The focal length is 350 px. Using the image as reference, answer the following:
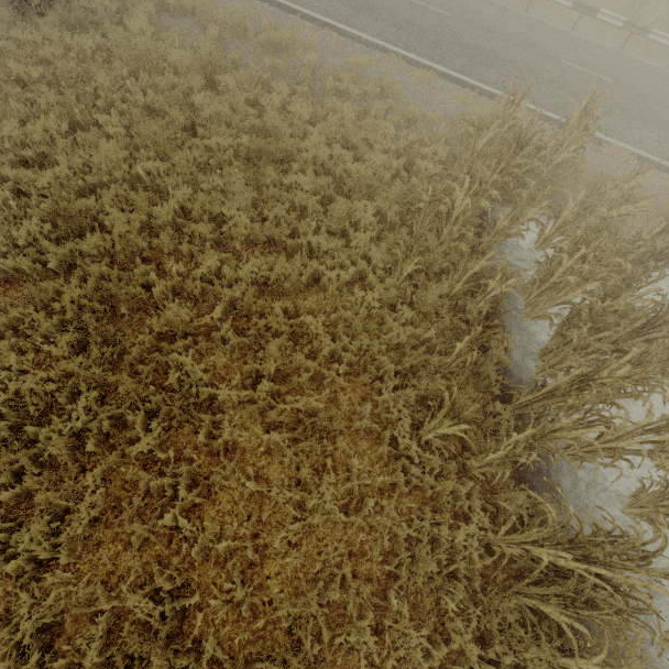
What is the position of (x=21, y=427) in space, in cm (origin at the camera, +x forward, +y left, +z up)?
(447, 388, -115)

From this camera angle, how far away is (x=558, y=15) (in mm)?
14564

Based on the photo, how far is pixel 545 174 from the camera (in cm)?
776

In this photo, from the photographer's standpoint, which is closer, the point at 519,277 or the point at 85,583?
the point at 85,583

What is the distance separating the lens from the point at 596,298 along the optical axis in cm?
520

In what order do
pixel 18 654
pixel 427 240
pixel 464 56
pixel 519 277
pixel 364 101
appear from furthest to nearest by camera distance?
pixel 464 56 → pixel 364 101 → pixel 427 240 → pixel 519 277 → pixel 18 654

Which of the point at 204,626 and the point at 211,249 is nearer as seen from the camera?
the point at 204,626

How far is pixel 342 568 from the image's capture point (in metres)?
4.19

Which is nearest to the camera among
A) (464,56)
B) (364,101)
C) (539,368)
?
(539,368)

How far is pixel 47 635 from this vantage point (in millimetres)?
3583

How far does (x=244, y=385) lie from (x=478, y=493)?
141 inches

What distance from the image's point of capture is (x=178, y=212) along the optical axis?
6274 mm

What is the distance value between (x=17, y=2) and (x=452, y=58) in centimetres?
1154

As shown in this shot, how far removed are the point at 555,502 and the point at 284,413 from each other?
4.10 meters

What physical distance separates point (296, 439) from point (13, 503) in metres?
3.20

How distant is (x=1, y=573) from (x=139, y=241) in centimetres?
439

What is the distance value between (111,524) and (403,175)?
310 inches

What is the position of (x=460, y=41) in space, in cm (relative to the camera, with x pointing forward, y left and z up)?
(1108, -404, 937)

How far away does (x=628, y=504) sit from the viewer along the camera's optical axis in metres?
5.08

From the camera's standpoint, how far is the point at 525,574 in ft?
14.3

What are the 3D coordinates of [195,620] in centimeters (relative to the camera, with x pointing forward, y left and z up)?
(382, 148, -305)

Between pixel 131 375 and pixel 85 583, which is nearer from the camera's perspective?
pixel 85 583

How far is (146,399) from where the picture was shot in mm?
4680
